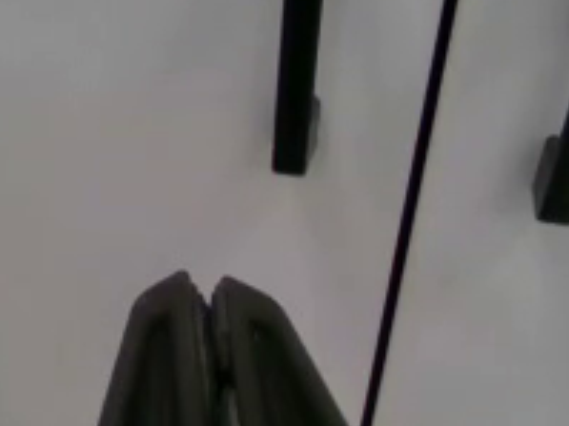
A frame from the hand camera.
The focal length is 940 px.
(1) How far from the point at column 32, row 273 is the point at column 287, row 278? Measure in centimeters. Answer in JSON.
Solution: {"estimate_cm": 10.2}
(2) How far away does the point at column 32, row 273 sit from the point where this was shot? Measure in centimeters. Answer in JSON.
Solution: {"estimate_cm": 36.3}
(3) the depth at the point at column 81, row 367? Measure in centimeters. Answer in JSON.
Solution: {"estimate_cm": 38.7}
